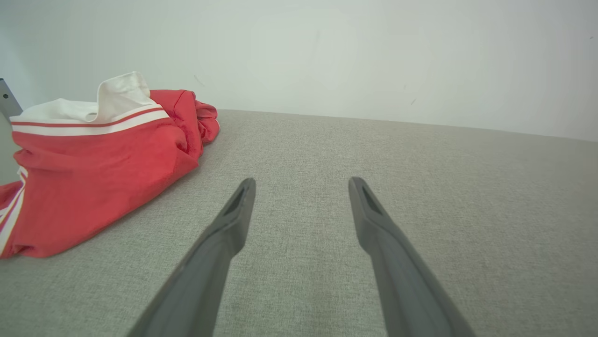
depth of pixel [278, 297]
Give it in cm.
17.9 centimeters or so.
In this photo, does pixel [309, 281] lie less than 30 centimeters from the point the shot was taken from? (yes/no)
Yes
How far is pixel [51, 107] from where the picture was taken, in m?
It's about 0.234 meters away.
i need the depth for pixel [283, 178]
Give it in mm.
About 278 millimeters.
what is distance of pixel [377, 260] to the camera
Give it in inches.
Roughly 3.0 inches.
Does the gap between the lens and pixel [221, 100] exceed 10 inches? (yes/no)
Yes
